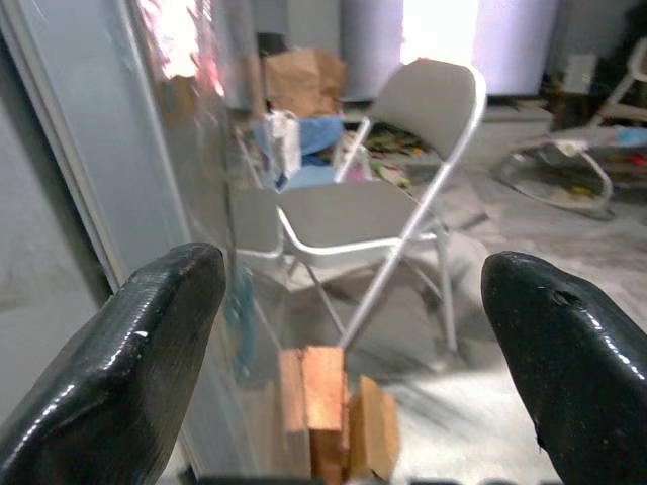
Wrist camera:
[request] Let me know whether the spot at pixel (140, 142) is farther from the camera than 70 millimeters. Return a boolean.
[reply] true
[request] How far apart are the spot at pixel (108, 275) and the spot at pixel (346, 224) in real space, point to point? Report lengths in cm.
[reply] 78.5
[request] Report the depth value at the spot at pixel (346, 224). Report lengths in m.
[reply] 0.951
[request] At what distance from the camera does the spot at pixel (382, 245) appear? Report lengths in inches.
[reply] 35.0
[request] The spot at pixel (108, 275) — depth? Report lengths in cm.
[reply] 18.1
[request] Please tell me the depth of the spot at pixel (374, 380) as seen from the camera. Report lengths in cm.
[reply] 104.9
